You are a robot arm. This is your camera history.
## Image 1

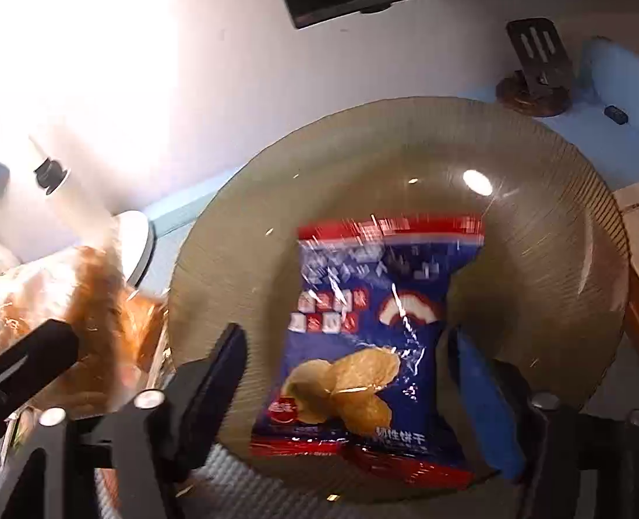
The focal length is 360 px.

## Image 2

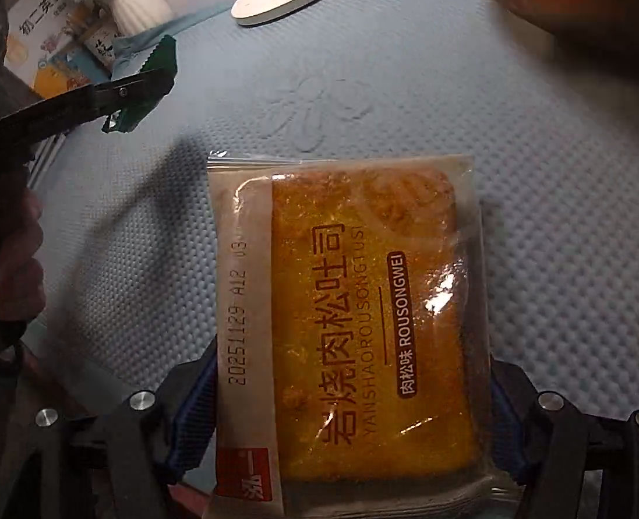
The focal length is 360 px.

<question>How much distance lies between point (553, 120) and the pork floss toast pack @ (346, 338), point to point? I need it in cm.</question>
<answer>Approx. 13.9 centimetres.</answer>
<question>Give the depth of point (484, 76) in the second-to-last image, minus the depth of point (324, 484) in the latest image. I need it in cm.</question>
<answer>27.1 centimetres.</answer>
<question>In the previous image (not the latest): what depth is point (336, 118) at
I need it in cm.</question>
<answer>Approx. 27.2 centimetres.</answer>
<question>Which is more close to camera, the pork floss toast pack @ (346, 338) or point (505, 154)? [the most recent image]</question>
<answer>The pork floss toast pack @ (346, 338).</answer>
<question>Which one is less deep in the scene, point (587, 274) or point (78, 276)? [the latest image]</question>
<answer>Point (587, 274).</answer>
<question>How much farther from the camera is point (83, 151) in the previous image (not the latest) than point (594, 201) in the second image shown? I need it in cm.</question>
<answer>25.8 centimetres.</answer>
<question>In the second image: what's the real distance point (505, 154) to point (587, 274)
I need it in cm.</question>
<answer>Approx. 6.6 centimetres.</answer>
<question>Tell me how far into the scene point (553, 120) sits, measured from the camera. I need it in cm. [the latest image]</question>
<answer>Approx. 13.4 centimetres.</answer>
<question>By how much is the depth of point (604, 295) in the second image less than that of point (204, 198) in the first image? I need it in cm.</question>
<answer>28.5 centimetres.</answer>
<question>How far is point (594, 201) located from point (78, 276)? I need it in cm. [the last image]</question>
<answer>Approx. 36.8 centimetres.</answer>
